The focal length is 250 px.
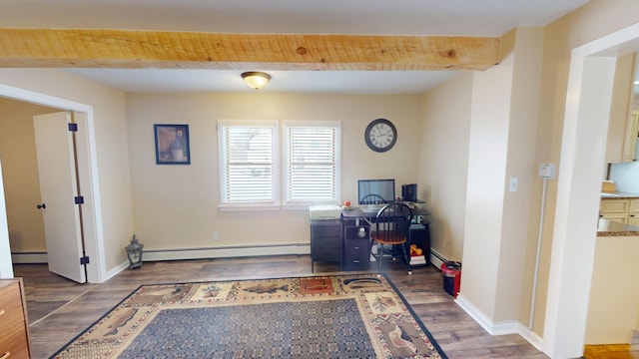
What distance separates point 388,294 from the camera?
268 cm

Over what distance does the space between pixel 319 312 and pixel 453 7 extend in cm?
262

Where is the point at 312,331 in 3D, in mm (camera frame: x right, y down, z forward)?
(-64, 1298, 2107)

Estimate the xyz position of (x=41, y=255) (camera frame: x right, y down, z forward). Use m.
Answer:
(-3.98, 1.09, 3.54)

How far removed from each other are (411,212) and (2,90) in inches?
160

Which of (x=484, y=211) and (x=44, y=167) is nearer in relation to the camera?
(x=484, y=211)

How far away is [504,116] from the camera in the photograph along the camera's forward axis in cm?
194

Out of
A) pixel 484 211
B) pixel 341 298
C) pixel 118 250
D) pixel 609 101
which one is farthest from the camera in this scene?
pixel 118 250

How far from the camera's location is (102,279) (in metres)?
3.03

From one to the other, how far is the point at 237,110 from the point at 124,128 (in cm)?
159

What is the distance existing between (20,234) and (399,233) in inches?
208

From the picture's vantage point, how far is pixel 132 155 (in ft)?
11.7

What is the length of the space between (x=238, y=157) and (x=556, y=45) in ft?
11.7

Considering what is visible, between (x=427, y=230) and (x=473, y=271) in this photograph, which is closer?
(x=473, y=271)

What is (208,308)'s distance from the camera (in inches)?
96.7

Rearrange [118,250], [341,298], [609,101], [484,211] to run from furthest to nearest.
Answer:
[118,250] > [341,298] > [484,211] > [609,101]

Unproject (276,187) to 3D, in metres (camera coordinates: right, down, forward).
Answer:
(-0.66, 0.13, 3.76)

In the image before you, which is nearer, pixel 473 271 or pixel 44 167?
pixel 473 271

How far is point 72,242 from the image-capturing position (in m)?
2.98

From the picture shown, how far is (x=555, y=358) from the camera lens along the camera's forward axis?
1795mm

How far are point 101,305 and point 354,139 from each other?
3.60 m

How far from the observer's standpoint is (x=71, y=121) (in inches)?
112

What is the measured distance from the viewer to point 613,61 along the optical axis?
62.5 inches
